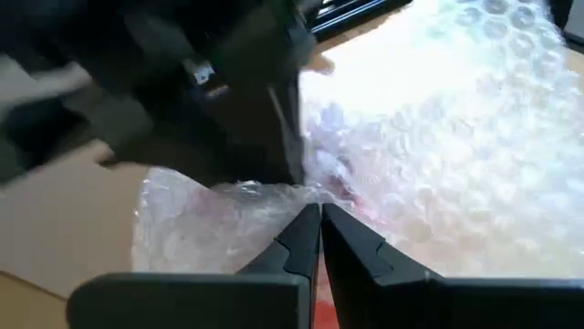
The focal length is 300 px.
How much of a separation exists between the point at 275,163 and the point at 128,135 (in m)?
0.053

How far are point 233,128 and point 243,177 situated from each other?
0.025 m

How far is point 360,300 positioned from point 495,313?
3.0cm

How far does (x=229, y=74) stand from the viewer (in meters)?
0.092

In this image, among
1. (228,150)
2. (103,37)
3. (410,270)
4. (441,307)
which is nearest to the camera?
(441,307)

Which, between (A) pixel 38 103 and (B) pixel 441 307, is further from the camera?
(A) pixel 38 103

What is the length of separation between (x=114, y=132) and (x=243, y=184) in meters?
0.050

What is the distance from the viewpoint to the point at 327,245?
92 millimetres

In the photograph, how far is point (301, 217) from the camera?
0.092 meters

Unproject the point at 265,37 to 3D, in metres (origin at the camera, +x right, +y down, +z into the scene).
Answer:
(-0.008, -0.038, 0.086)

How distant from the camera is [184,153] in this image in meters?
0.110

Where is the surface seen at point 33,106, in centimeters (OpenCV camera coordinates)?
(-9.6, -2.3, 10.7)

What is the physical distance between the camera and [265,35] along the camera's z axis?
0.282 ft

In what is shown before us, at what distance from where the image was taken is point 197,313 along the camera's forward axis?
36 mm

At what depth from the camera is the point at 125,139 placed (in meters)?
0.105

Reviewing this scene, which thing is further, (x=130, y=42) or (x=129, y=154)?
(x=129, y=154)

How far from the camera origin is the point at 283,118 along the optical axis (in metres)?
0.102

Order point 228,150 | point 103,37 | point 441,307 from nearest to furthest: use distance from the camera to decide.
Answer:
point 441,307 → point 103,37 → point 228,150

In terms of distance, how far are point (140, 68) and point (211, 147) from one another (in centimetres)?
3.4

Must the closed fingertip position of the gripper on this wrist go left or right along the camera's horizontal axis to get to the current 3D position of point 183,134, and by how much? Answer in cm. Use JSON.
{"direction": "left", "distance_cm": 4.9}

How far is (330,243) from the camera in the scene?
8.7 cm

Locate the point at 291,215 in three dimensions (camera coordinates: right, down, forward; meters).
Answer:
(-0.001, 0.018, 0.112)

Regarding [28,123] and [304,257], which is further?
[28,123]

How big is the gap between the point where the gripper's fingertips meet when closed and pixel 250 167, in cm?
3.4

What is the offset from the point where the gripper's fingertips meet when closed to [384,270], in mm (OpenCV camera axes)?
(8, 2, -50)

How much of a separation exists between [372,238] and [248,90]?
2.27 inches
